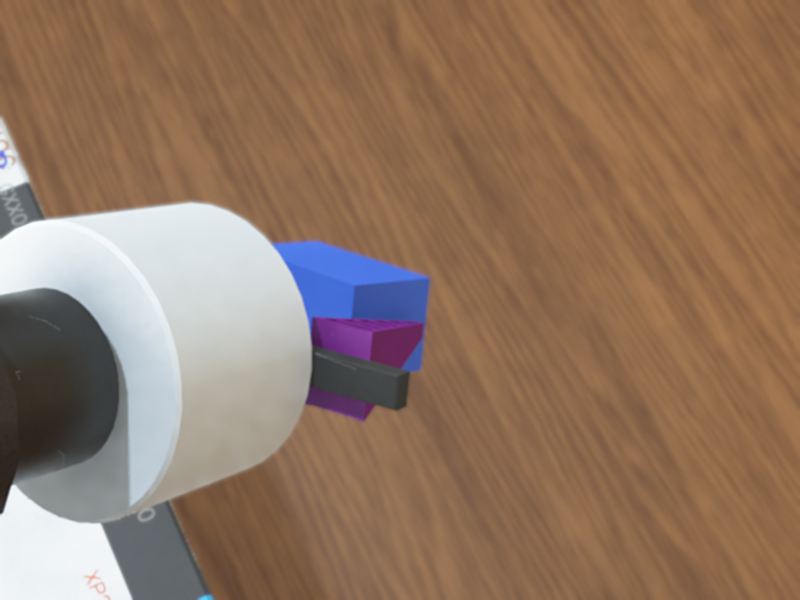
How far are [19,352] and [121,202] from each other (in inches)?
43.10

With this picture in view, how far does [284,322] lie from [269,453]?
0.133 feet

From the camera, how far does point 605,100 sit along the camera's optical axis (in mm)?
1434

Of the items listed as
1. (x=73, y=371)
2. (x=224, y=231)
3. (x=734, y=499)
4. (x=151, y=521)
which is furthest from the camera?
(x=734, y=499)

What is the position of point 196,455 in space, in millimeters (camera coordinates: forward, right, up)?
(333, -50, -38)

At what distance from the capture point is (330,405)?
1.215 ft

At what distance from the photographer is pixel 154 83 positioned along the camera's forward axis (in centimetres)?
143.4

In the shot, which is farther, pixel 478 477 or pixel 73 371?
pixel 478 477

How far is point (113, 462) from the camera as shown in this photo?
1.095ft

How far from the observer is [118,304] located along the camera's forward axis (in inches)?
12.80

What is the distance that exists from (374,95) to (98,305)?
3.692ft

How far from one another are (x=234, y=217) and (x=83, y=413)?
77 millimetres

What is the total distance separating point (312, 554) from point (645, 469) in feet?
1.045

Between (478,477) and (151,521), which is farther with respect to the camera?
(478,477)

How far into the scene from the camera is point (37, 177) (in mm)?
1385

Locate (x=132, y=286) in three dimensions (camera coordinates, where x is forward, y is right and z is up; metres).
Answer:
(0.322, -0.063, 0.003)

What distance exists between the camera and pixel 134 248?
1.075 ft

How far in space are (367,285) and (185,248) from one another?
0.259 feet

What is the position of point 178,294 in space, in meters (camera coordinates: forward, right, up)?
(0.326, -0.053, 0.001)

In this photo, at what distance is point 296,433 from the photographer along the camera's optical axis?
4.181ft

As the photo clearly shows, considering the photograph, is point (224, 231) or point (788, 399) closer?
point (224, 231)

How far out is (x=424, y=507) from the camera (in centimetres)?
124.6

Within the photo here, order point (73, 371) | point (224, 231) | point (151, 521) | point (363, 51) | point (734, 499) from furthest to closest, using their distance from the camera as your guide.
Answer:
point (363, 51), point (734, 499), point (151, 521), point (224, 231), point (73, 371)
